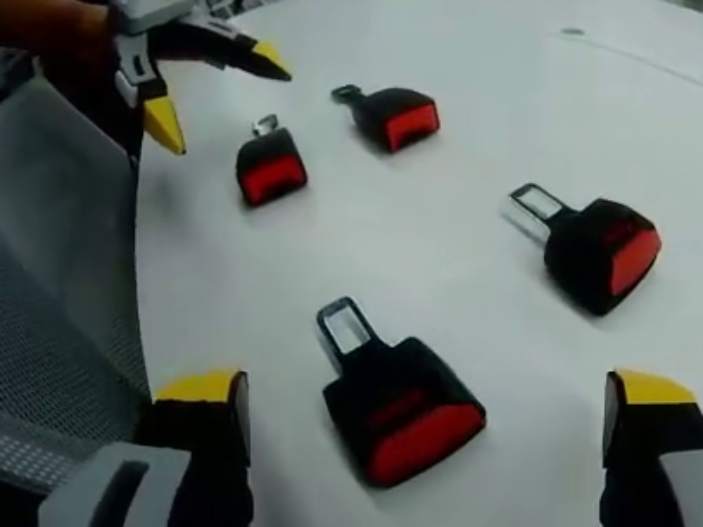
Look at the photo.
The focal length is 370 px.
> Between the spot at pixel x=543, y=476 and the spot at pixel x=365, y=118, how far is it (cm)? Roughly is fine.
Around 28 cm, point to point.
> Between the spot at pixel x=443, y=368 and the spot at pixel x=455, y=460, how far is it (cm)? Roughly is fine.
Around 4 cm, point to point.
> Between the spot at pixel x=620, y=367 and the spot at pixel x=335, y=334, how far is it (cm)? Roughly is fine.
Around 14 cm, point to point.
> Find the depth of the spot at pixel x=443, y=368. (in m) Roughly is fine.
Approximately 0.13 m.
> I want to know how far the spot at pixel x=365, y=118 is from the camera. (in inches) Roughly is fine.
Roughly 11 in.
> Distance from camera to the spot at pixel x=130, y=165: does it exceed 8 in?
yes
